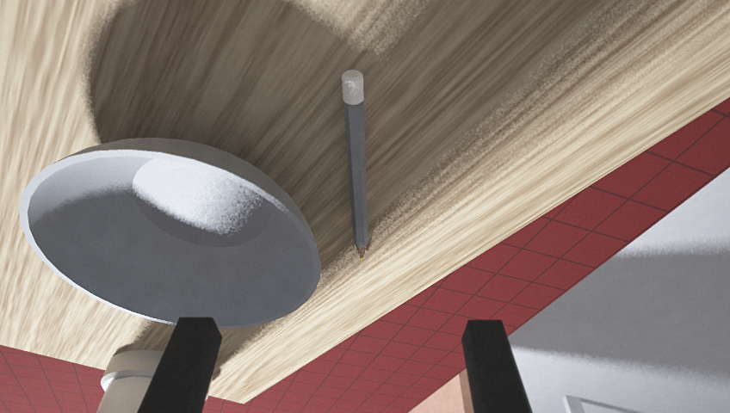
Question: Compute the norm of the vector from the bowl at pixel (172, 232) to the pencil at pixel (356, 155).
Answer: 4.7 inches

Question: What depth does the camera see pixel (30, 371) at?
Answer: 15.0 inches

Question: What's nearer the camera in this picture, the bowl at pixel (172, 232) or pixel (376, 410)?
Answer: the bowl at pixel (172, 232)

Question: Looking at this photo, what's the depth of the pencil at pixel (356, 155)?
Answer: 7.4 inches

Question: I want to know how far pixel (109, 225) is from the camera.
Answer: 8.4 inches

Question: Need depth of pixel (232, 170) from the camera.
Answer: 6.1 inches

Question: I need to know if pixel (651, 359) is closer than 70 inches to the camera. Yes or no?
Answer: no

